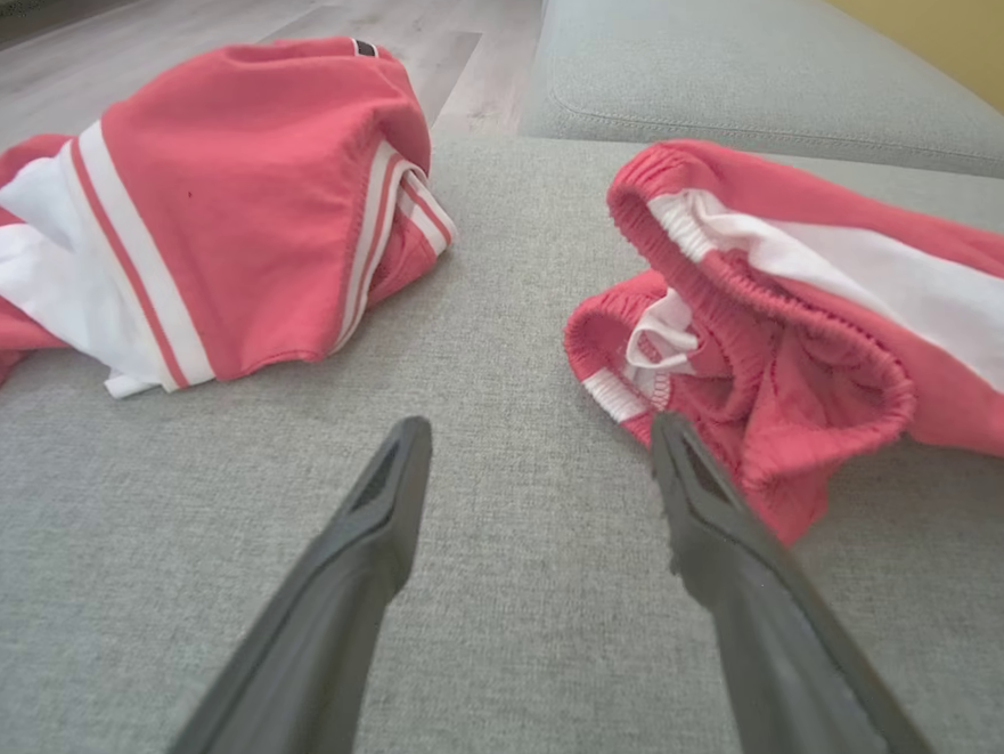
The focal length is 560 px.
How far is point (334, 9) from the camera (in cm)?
228.5
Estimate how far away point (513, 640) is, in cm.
14.3
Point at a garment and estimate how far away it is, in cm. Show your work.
Location: (186, 241)
Opposite edges: (119, 103), (177, 387)
Apparent size = sqrt((177 - 119)**2 + (387 - 103)**2) = 290 px
Real size ~ 9.2 cm
Depth = focal length * real size / apparent size = 560 * 9.2 / 290 = 17.8 cm
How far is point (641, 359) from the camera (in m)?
0.16
